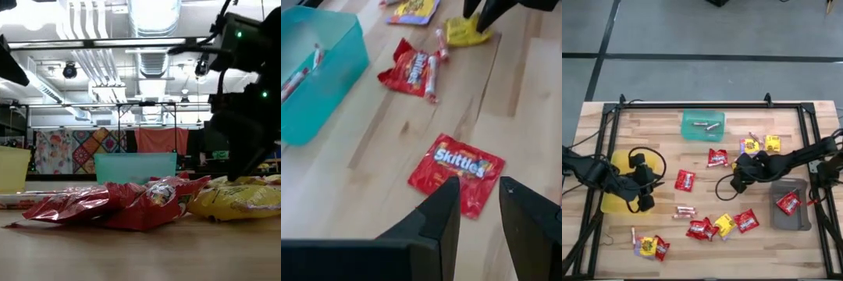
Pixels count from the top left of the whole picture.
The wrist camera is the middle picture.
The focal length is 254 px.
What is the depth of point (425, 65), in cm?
35.7
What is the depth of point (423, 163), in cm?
28.3
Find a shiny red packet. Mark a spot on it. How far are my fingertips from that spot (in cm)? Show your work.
Where the fingertips would meet: pixel (480, 186), depth ≈ 11.0 cm
Shiny red packet: pixel (456, 169), depth ≈ 27.3 cm
Ahead = object depth − fingertip depth = 27.3 − 11.0 = 16.3 cm
Right of the fingertips ≈ -1.0 cm
Down from the fingertips ≈ 1.0 cm
Total distance = √(ahead² + right² + down²) = √(16.3² + (-1.0)² + 1.0²) = 16.4 cm
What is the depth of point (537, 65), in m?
0.35
